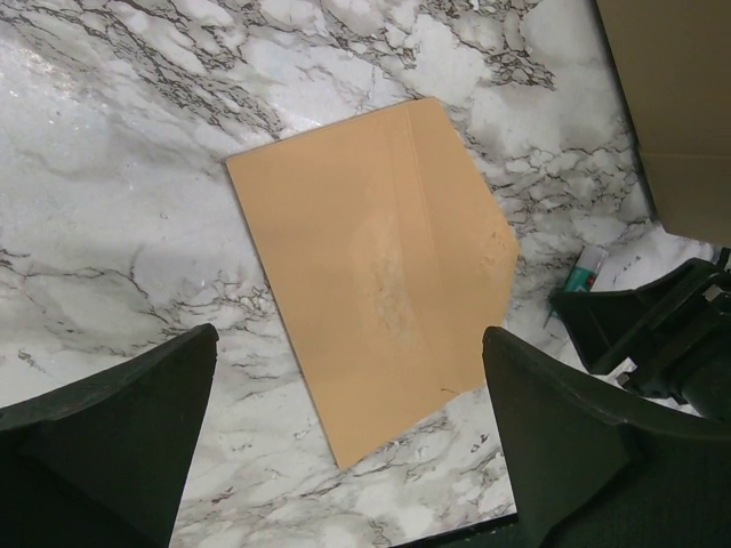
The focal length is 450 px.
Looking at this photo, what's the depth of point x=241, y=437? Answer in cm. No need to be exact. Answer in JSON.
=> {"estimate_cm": 27}
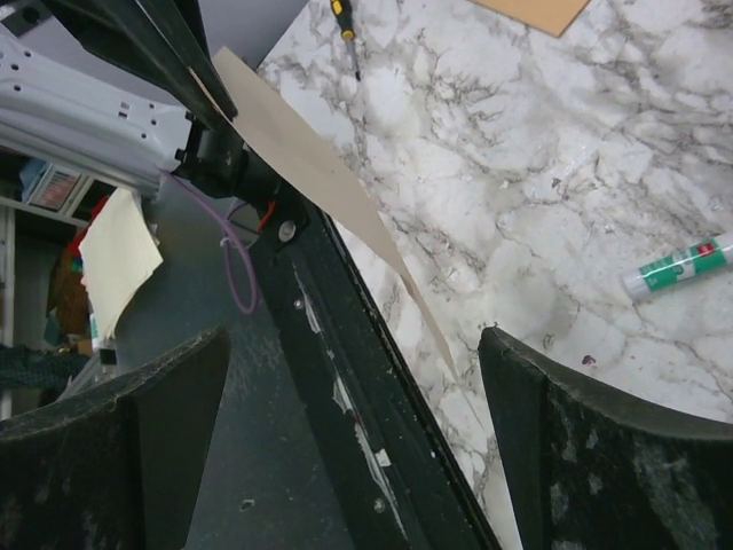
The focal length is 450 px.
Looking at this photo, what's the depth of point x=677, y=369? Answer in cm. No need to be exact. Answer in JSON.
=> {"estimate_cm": 31}
